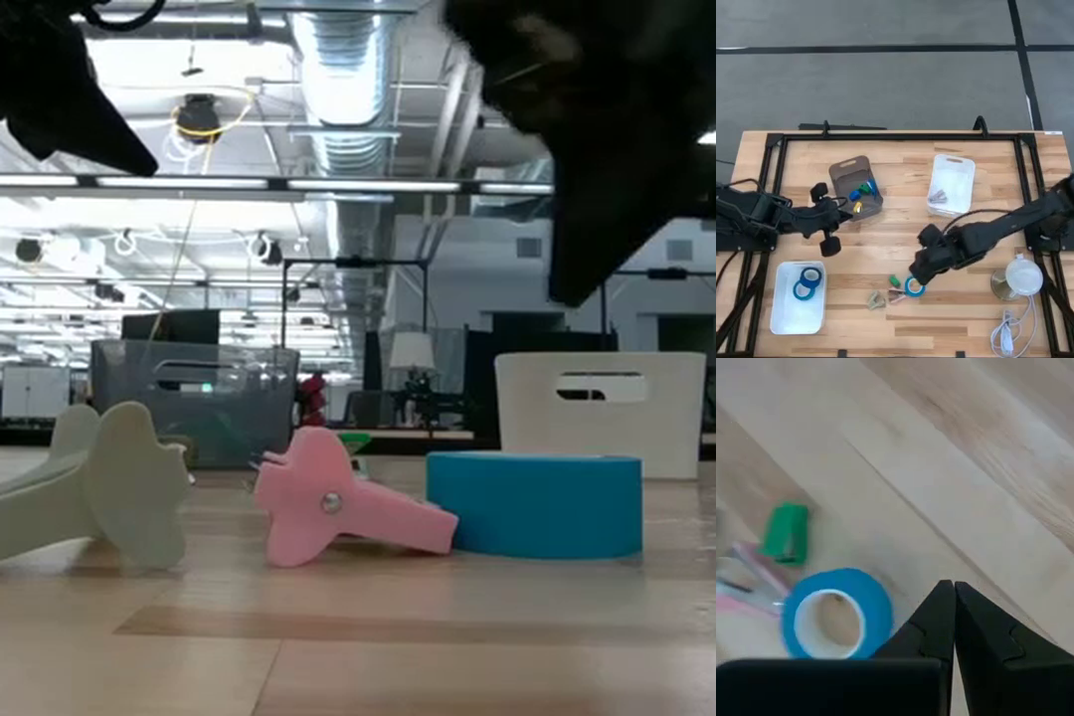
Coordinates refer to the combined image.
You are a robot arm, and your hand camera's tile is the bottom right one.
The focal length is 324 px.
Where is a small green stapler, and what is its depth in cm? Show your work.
Position in the image: (788, 532)
Endpoints: (781, 564), (791, 503)
Size in pixels = √((791 - 781)² + (564 - 503)²) = 62 px
Actual size ≈ 3.8 cm
Distance from the camera = focal length × actual size / size in pixels = 324 × 3.8 / 62 = 19.9 cm
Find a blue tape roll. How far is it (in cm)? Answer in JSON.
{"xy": [836, 612], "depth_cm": 20.7}
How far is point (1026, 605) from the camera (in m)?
0.19
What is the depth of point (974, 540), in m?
0.19
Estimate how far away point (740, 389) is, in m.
0.22
